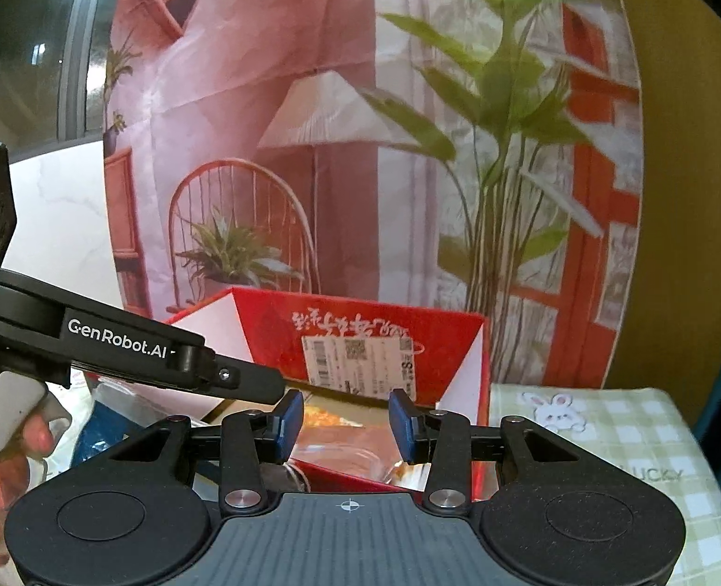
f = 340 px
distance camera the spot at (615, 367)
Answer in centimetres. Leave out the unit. 42.7
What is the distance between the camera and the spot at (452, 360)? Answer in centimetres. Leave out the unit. 34.9
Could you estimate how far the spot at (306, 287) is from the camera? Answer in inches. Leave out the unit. 24.5
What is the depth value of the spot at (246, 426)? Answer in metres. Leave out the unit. 0.083
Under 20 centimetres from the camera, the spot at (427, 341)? no
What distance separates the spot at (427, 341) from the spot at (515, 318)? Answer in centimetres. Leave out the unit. 20.5
